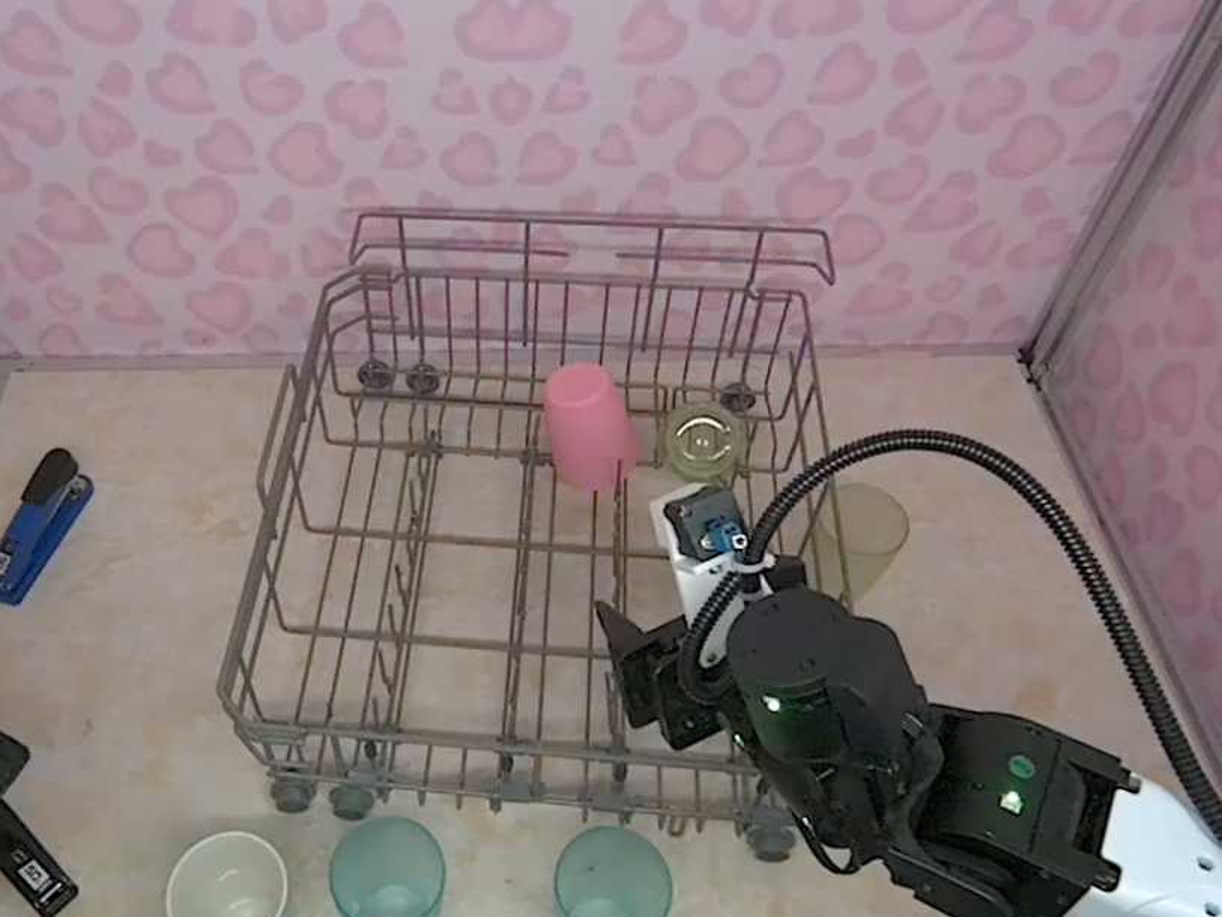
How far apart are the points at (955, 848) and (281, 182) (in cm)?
84.3
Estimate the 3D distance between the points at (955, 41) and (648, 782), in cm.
69.4
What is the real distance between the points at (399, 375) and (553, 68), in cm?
34.7
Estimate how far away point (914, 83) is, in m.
1.02
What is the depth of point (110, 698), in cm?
98.6
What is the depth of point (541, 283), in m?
1.08
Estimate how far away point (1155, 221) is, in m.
1.06
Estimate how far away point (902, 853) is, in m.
0.49
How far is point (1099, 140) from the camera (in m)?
1.06
